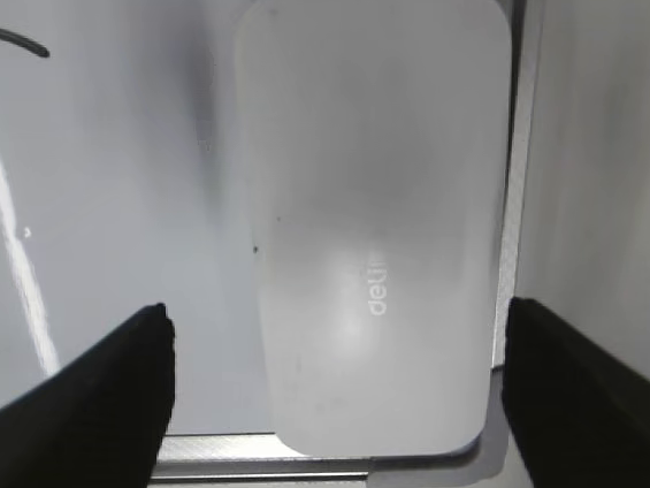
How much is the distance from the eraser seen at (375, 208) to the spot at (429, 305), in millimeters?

around 30 millimeters

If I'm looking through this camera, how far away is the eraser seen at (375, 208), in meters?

around 0.133 meters

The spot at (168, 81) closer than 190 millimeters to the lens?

yes

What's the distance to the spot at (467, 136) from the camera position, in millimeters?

around 127 millimeters

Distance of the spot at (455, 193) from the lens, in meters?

around 0.132 meters

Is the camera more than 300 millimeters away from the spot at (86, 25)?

no

